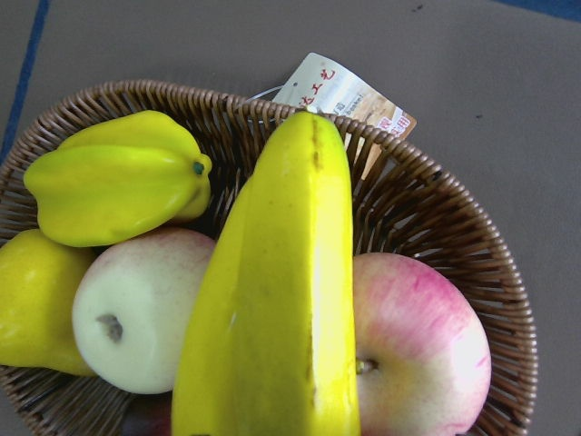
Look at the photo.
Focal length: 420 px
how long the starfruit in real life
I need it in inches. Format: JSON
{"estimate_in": 3.6}
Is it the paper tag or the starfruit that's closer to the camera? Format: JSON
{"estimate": "starfruit"}
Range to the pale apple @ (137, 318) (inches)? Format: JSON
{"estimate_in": 7.3}
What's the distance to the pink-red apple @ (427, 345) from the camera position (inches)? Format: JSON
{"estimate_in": 5.9}
